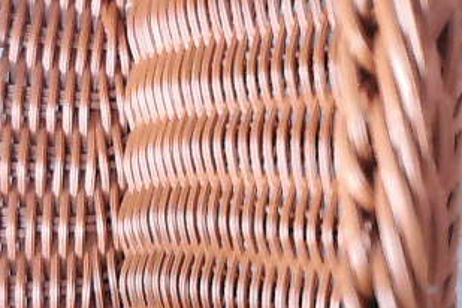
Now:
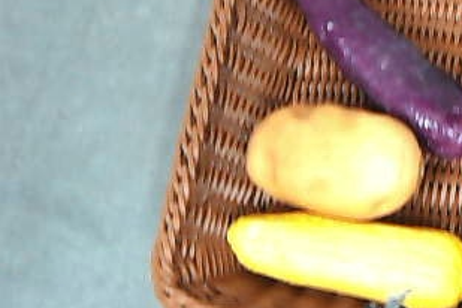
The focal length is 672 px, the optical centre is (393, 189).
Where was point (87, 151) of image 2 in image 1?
hidden
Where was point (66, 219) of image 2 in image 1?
hidden
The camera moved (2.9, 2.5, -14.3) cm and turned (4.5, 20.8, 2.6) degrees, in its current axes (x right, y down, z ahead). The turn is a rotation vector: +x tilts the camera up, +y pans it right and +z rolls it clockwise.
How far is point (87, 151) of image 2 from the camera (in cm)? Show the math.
Same point in image 1: hidden, so can't triangulate
Estimated depth ≈ 42.5 cm
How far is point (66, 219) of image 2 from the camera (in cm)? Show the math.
Same point in image 1: hidden, so can't triangulate
Estimated depth ≈ 41.8 cm
